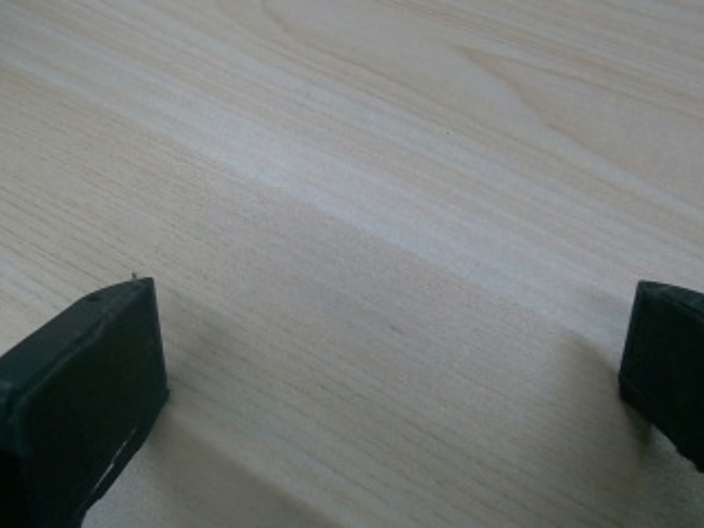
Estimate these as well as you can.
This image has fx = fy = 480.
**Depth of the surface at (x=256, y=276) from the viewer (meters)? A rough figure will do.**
roughly 0.11 meters

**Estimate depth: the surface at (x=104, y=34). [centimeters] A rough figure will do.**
roughly 14 centimeters

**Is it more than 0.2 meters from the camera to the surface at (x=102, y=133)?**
no

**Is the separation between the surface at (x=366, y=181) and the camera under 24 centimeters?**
yes

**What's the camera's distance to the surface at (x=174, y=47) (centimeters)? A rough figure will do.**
roughly 14 centimeters

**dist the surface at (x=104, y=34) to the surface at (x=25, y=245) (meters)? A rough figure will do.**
roughly 0.07 meters

